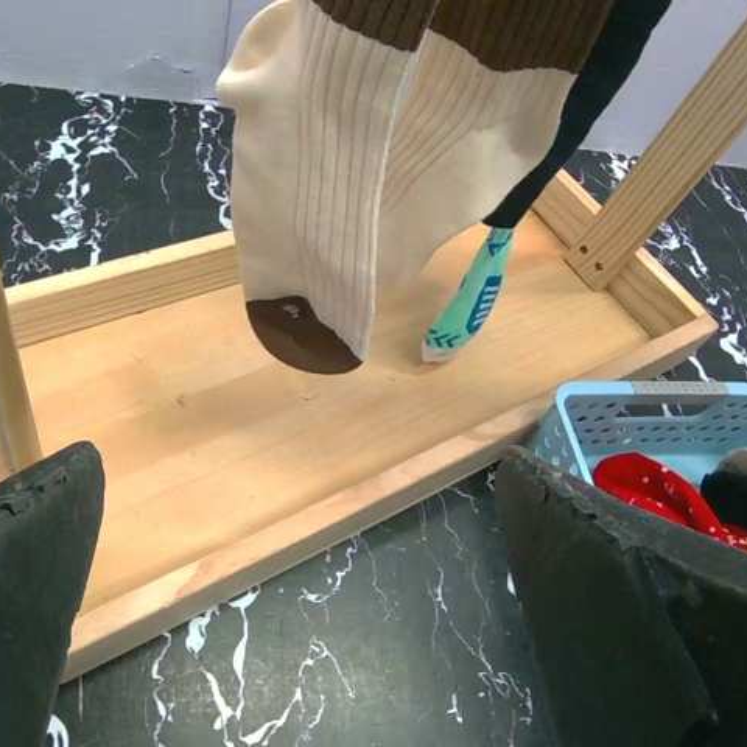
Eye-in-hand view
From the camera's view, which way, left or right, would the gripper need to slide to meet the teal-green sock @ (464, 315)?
right
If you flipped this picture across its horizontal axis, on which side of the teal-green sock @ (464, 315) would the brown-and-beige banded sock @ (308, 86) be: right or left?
left
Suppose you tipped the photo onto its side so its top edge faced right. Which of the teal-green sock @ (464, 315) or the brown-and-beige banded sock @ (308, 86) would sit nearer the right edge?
the brown-and-beige banded sock
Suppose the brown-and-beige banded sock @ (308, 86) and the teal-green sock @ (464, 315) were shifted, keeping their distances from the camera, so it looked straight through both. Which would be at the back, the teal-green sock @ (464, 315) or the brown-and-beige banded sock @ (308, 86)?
the teal-green sock
